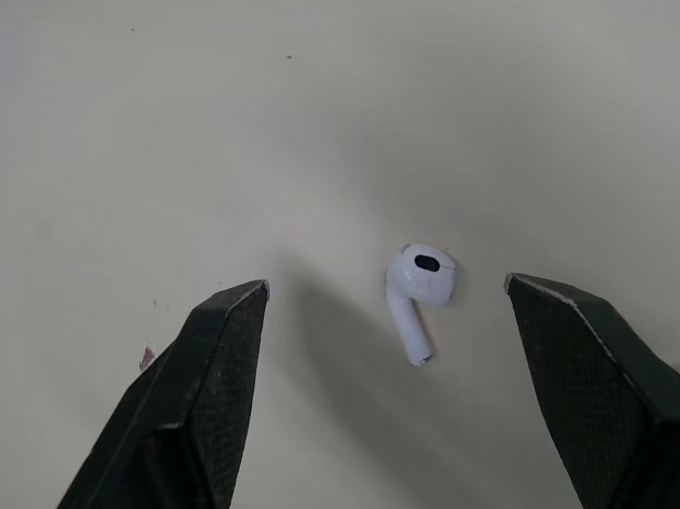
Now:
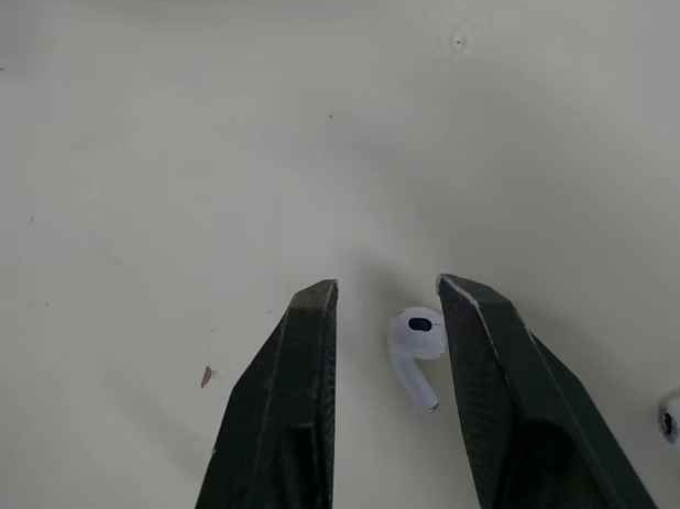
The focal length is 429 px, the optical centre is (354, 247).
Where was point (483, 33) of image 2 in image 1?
out of view
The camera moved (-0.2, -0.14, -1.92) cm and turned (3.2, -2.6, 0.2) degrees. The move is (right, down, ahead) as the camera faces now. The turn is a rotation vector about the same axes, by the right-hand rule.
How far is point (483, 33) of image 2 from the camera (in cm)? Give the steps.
Match in image 1: out of view, so can't triangulate
Depth by eye ≈ 13.8 cm
